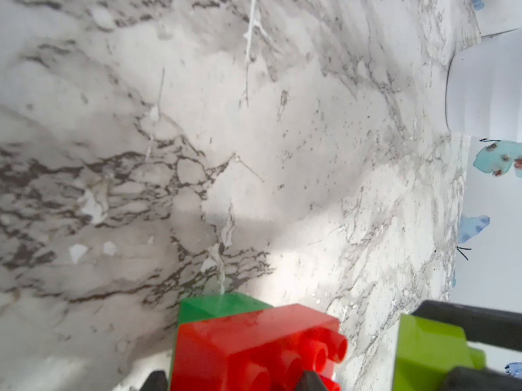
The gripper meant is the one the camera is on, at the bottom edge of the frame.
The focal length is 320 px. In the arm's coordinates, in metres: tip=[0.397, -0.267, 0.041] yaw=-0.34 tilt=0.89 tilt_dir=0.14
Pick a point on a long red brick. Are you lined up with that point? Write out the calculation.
Long red brick: at (241, 355)
Spot straight below the gripper: (226, 383)
Error right in the picture ≈ -0.011 m, ignoring height (the point only appears right of the landing spot because of the viewpoint)
Error up in the picture ≈ 0.018 m
Picture right, in the arm's axes = (cos(yaw), sin(yaw)) = (cos(-0.34), sin(-0.34)) = (0.943, -0.333)
Picture up, in the arm's axes = (-sin(yaw), cos(yaw)) = (0.333, 0.943)
Move = error right × picture right + error up × picture up = -0.011 × (0.943, -0.333) + 0.018 × (0.333, 0.943) = (-0.004, 0.021) m
Target = tip + move = (0.397, -0.267) + (-0.004, 0.021) = (0.393, -0.246) m
Distance to move = √((-0.004)² + 0.021²) = 0.021 m
Lined up (within 0.02 m)? 0.021 ≥ 0.02, so no
